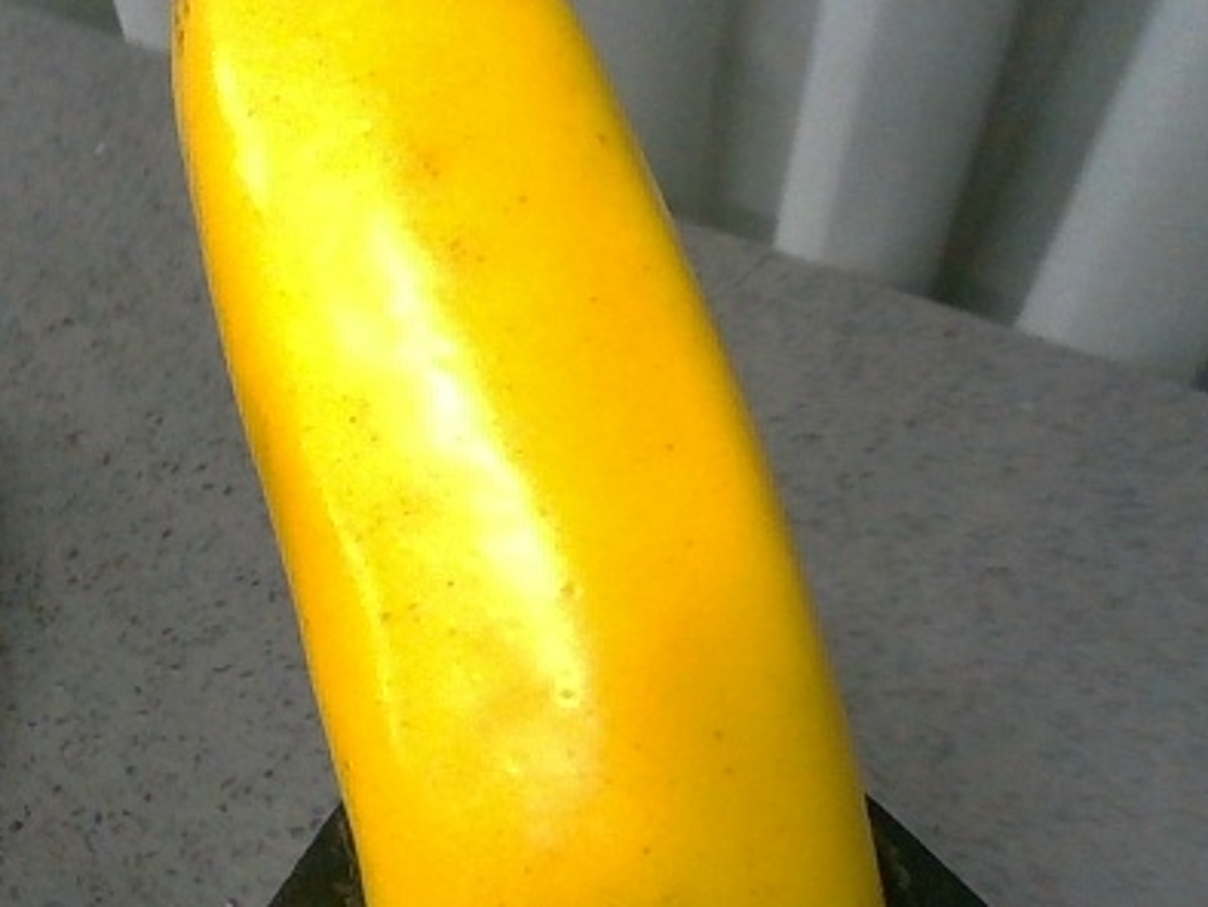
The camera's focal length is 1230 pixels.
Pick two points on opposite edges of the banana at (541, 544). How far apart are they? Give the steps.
Physical size ≈ 3.3 cm
Edges: (292, 591), (778, 501)
Apparent size = sqrt((778 - 292)^2 + (591 - 501)^2) = 494 px
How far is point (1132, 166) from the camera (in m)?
0.30
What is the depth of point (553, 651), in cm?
7.2
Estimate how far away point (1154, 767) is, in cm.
26.2
